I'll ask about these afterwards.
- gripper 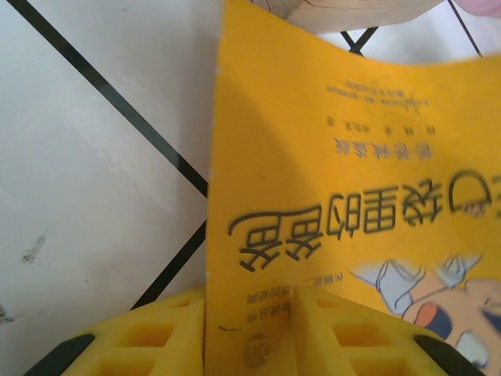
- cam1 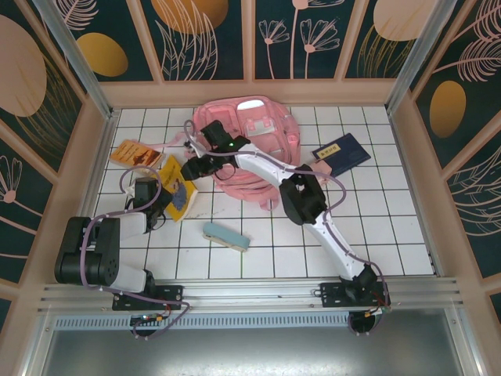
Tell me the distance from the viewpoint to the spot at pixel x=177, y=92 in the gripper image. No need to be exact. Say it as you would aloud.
Ten centimetres.
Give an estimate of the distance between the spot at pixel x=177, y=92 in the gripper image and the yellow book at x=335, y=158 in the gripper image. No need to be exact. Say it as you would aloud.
Five centimetres.
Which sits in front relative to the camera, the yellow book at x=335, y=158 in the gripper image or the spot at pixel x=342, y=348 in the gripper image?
The spot at pixel x=342, y=348 in the gripper image.
